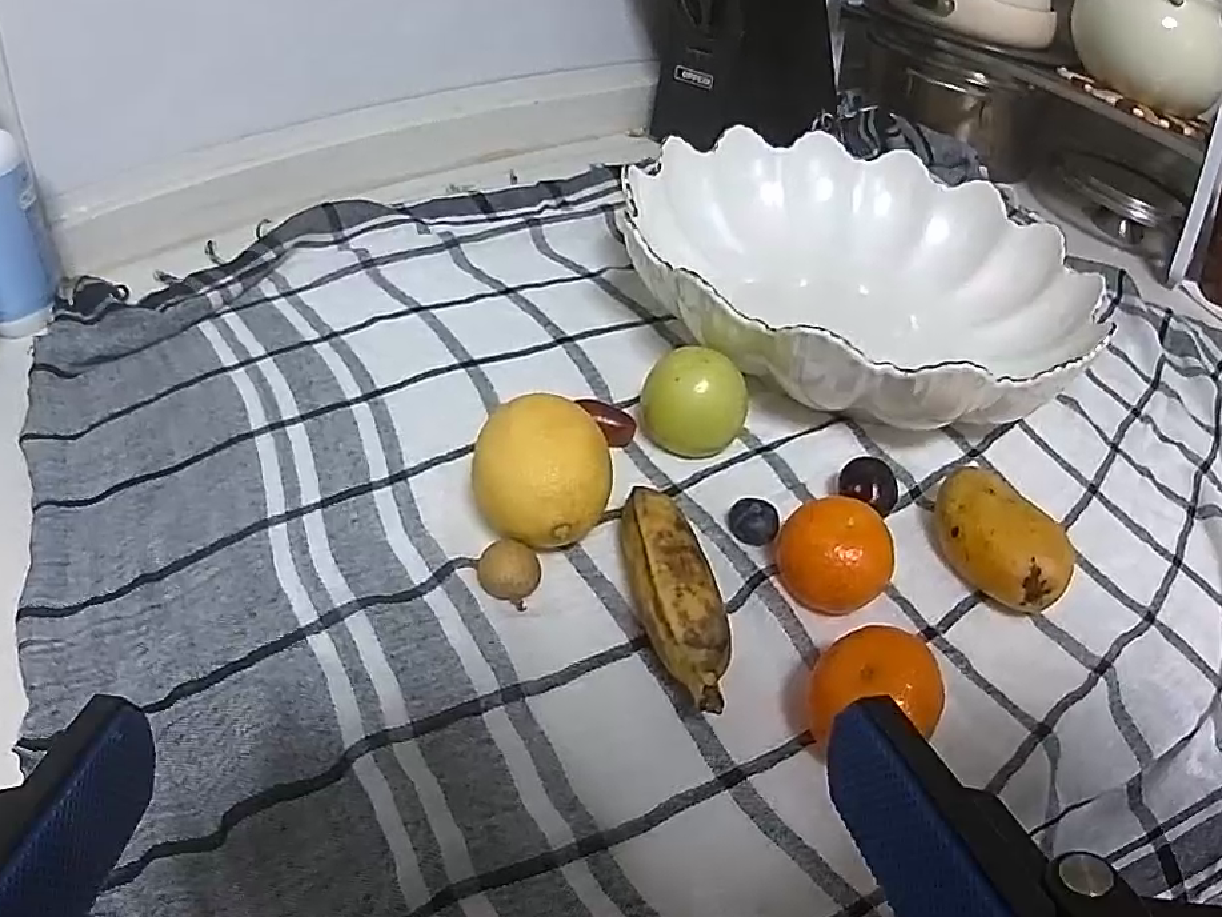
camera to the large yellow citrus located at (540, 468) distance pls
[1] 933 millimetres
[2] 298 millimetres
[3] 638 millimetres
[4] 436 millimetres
[2]

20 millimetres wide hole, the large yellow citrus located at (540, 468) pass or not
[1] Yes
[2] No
[2]

